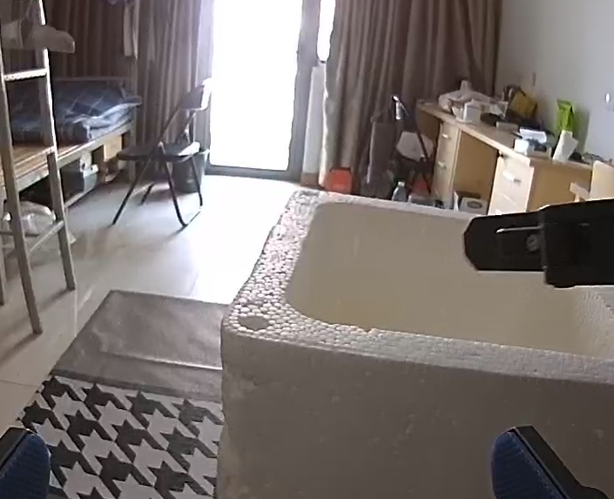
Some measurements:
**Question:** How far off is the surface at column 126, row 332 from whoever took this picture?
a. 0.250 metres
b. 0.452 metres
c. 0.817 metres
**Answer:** b.

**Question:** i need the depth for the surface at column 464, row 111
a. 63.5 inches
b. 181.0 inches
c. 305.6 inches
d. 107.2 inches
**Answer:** d.

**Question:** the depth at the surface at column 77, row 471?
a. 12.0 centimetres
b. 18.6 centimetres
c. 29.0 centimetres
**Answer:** c.

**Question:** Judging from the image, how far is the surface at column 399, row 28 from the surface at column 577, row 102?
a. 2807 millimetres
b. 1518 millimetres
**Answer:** b.

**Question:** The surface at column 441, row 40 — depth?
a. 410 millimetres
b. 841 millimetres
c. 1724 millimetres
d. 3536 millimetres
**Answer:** d.

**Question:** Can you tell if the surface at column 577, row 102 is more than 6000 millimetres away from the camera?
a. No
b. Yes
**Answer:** a.

